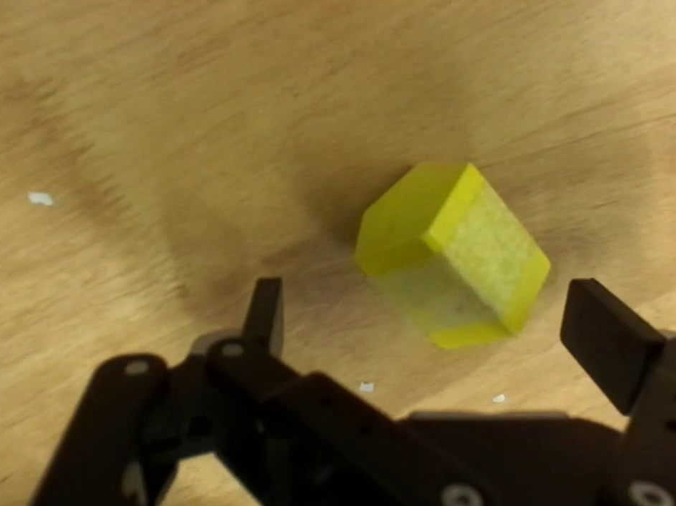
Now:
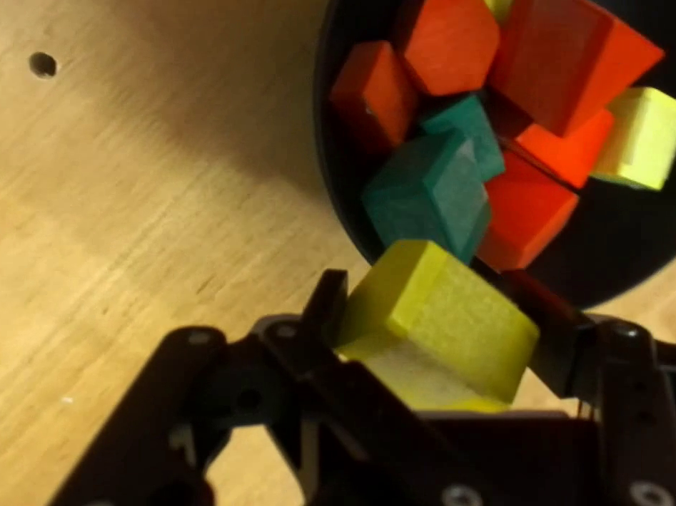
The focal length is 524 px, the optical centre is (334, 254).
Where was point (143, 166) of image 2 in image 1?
out of view
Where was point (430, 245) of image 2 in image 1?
moved
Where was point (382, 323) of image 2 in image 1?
moved
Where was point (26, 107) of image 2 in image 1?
out of view
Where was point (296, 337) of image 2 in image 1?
on the gripper
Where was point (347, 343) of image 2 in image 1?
moved
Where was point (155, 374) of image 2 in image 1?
on the gripper
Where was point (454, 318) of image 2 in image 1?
moved
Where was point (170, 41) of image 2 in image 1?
out of view
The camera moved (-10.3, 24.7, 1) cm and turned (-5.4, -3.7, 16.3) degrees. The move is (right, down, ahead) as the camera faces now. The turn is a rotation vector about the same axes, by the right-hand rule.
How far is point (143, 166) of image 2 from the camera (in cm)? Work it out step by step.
Match in image 1: out of view, so can't triangulate
Depth by eye ≈ 22.3 cm
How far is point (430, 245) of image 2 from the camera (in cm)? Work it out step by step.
Match in image 1: it moved, so can't triangulate
Depth by eye ≈ 14.1 cm
